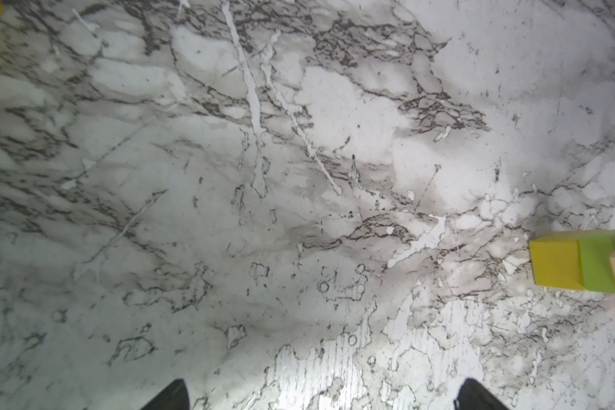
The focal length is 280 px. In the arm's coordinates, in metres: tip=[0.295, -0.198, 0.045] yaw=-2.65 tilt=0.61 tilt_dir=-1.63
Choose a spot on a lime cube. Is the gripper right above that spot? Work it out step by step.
Lime cube: at (599, 263)
Where the gripper would land: (288, 355)
Error right in the image ≈ 0.167 m
Error up in the image ≈ 0.041 m
Image right, in the arm's axes = (cos(yaw), sin(yaw)) = (cos(-2.65), sin(-2.65)) = (-0.882, -0.472)
Image up, in the arm's axes = (-sin(yaw), cos(yaw)) = (0.472, -0.882)
Move = error right * image right + error up * image up = 0.167 * (-0.882, -0.472) + 0.041 * (0.472, -0.882) = (-0.128, -0.115) m
New position = tip + move = (0.295, -0.198) + (-0.128, -0.115) = (0.167, -0.313) m
Length of the move = sqrt((-0.128)^2 + (-0.115)^2) = 0.172 m
Lined up (within 0.02 m)? 0.172 >= 0.02, so no
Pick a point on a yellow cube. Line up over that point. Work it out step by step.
Yellow cube: at (554, 261)
Where the gripper would land: (288, 355)
Error right in the image ≈ 0.169 m
Error up in the image ≈ 0.041 m
Image right, in the arm's axes = (cos(yaw), sin(yaw)) = (cos(-2.65), sin(-2.65)) = (-0.882, -0.472)
Image up, in the arm's axes = (-sin(yaw), cos(yaw)) = (0.472, -0.882)
Move = error right * image right + error up * image up = 0.169 * (-0.882, -0.472) + 0.041 * (0.472, -0.882) = (-0.130, -0.116) m
New position = tip + move = (0.295, -0.198) + (-0.130, -0.116) = (0.165, -0.314) m
Length of the move = sqrt((-0.130)^2 + (-0.116)^2) = 0.174 m
Lined up already (within 0.02 m)? 0.174 >= 0.02, so no
